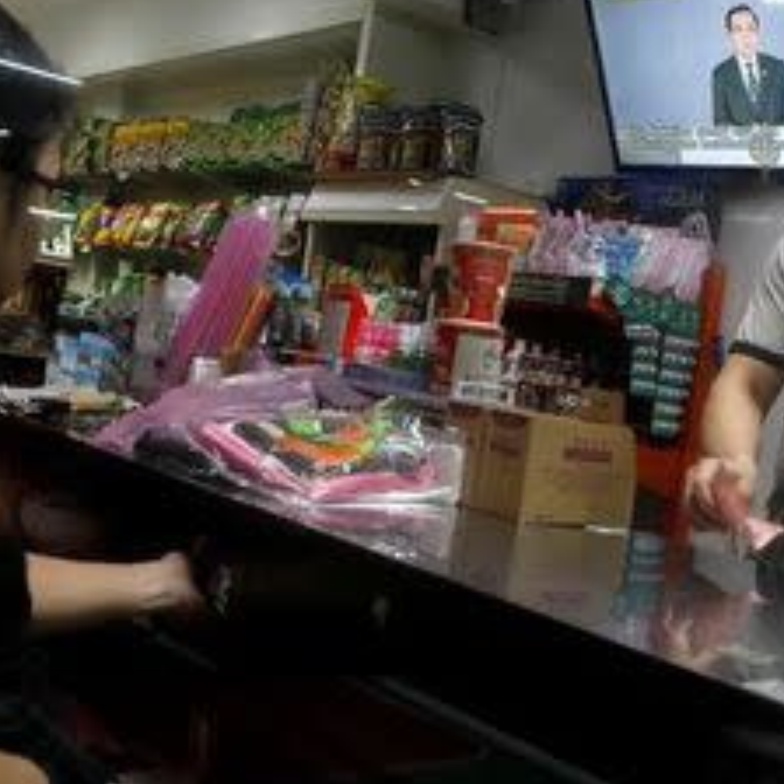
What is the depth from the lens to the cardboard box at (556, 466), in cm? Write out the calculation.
Opposite edges: (463, 463), (636, 478)
Actual size across the view ~ 23.4 cm
Apparent size = sqrt((636 - 463)**2 + (478 - 463)**2) = 174 px
Focal length ~ 1190 px
Depth = focal length * actual size / apparent size = 1190 * 23.4 / 174 = 160.0 cm
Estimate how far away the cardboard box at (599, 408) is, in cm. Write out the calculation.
Opposite edges: (572, 411), (625, 419)
Actual size across the view ~ 10.1 cm
Apparent size = sqrt((625 - 572)**2 + (419 - 411)**2) = 54 px
Depth = focal length * actual size / apparent size = 1190 * 10.1 / 54 = 222.6 cm
